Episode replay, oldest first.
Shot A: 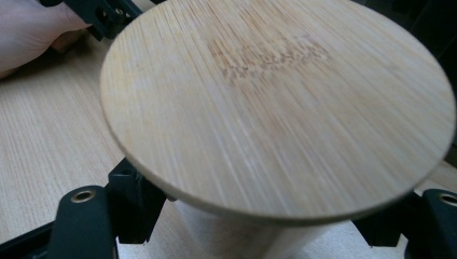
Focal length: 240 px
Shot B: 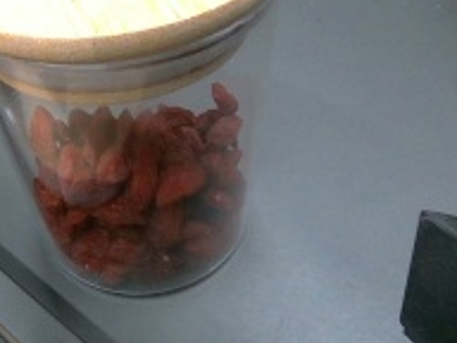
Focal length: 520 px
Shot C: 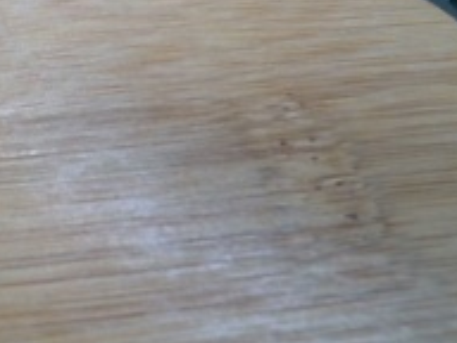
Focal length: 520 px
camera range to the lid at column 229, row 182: 69 mm
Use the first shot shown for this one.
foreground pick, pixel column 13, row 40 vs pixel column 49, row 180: pixel column 49, row 180
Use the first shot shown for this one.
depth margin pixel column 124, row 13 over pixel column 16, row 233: 27 mm
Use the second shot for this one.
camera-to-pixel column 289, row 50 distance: 208 mm
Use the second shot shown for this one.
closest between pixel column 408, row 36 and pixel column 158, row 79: pixel column 158, row 79
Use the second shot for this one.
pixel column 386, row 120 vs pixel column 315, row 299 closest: pixel column 315, row 299
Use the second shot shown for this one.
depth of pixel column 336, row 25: 219 mm
